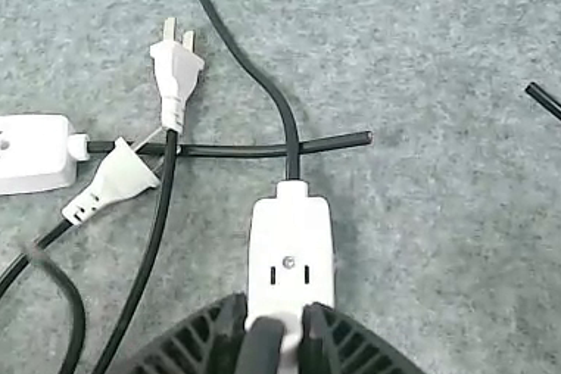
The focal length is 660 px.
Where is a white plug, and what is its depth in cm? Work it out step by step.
Location: (27, 152)
Edge pixels: (12, 115), (18, 193)
Apparent span = sqrt((18 - 12)**2 + (193 - 115)**2) = 78 px
True span ~ 3.3 cm
Distance = focal length * true span / apparent span = 660 * 3.3 / 78 = 27.9 cm
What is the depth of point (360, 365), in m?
0.107
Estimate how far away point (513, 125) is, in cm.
26.3
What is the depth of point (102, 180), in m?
0.267
